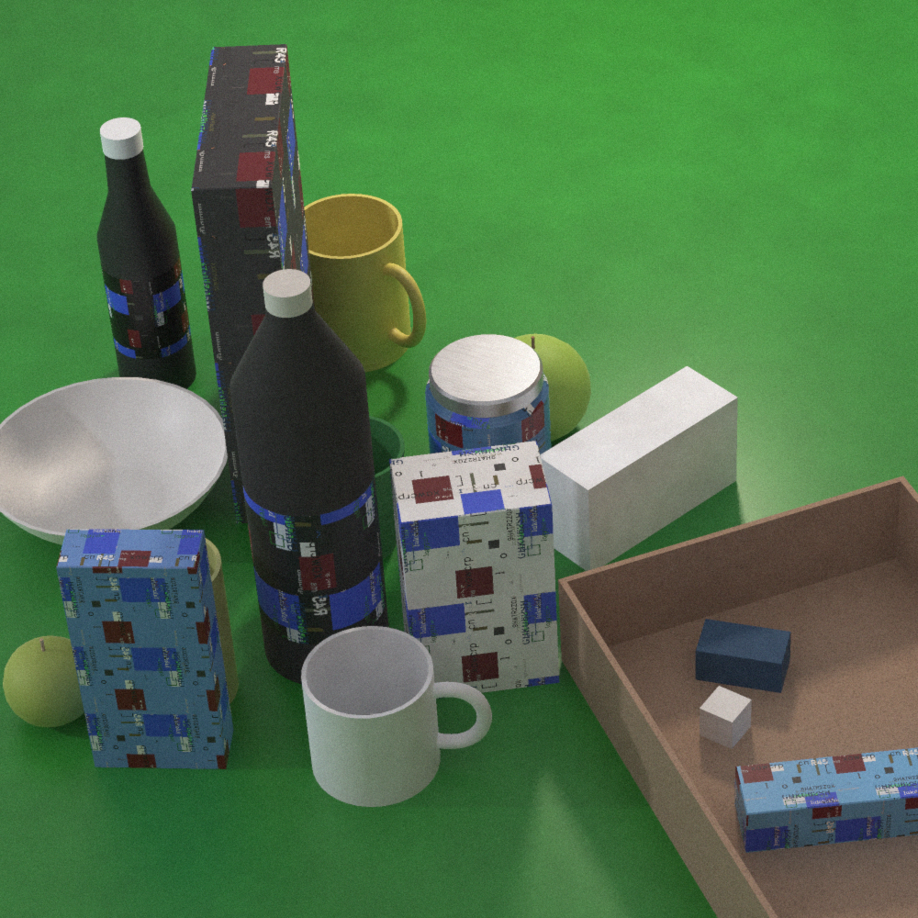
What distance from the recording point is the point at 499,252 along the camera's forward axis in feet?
7.530

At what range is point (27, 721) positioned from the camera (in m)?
1.878

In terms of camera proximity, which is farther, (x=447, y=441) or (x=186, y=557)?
(x=447, y=441)

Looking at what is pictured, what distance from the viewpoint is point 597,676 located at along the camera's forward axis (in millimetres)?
1847

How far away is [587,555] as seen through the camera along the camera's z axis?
6.489 feet

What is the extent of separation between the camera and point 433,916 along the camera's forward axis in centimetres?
174.9

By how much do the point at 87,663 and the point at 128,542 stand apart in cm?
9.3

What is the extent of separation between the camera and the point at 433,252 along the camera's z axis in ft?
7.546

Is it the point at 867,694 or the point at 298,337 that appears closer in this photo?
the point at 298,337

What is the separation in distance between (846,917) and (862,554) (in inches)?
12.74

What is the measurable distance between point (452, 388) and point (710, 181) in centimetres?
49.9

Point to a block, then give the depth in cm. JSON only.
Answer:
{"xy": [743, 655], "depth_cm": 187.1}

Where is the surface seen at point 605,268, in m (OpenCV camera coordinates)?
(0.119, -0.155, 2.271)

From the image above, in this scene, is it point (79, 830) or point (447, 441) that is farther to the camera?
point (447, 441)

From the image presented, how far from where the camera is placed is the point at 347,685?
1.862 meters

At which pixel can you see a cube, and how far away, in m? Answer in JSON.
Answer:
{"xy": [725, 717], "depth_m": 1.831}

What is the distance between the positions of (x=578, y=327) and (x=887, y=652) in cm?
43.5

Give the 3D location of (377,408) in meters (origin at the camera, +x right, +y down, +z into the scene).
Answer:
(-0.063, -0.039, 2.145)

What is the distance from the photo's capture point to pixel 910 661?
1897 mm
